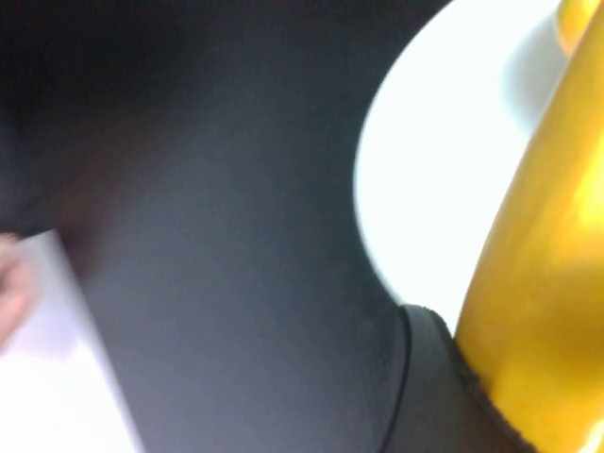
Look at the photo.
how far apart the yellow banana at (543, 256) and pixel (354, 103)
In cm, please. 18.6
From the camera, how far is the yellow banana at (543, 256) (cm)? 8.7
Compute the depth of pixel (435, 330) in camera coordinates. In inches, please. 3.9
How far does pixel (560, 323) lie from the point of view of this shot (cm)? 8.8
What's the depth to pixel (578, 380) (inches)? 3.5
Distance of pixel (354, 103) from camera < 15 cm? nope
